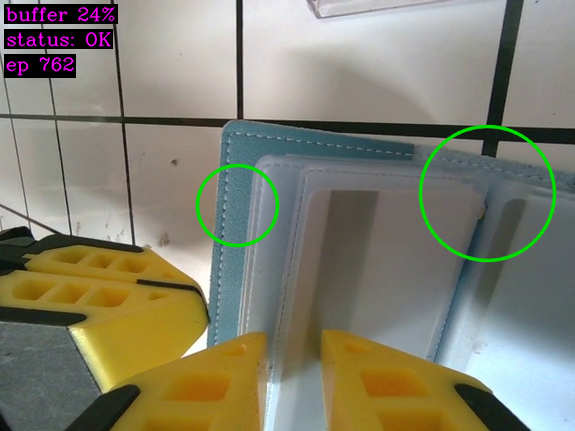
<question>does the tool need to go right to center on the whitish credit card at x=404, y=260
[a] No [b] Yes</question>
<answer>[b]</answer>
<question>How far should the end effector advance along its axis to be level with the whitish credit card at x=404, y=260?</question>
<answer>0.007 meters</answer>
